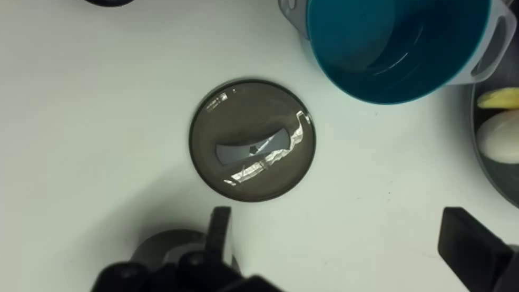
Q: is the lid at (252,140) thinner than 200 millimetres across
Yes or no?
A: Yes
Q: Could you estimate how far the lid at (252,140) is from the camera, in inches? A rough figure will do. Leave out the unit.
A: 14
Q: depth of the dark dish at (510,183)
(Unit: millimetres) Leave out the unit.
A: 351
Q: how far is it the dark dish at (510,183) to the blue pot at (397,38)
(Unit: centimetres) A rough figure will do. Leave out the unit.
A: 17
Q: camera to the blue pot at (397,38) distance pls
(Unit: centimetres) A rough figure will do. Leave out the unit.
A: 32
